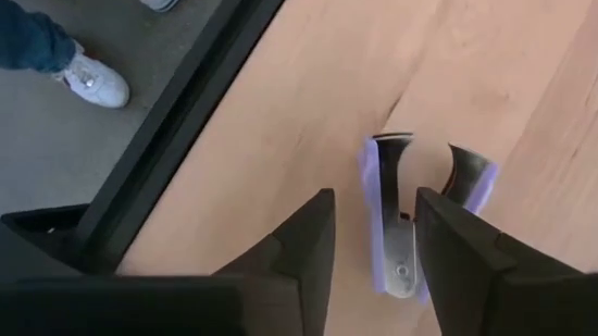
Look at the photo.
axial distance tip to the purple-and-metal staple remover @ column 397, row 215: 0.5cm
